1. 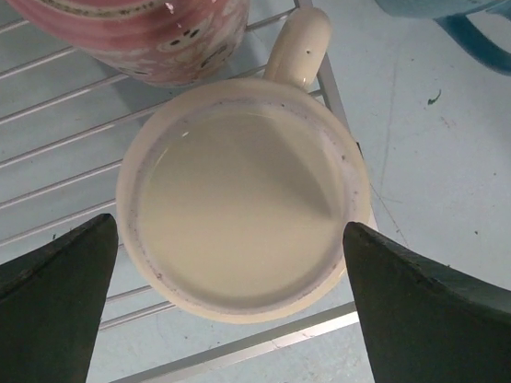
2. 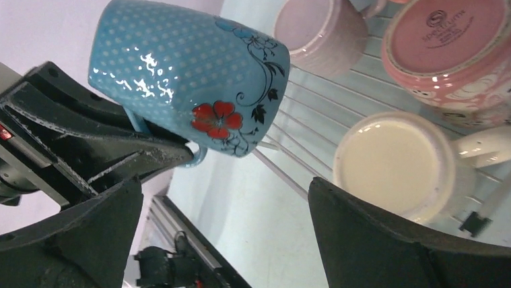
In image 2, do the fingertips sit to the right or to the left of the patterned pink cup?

Left.

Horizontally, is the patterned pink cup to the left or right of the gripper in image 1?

Left.

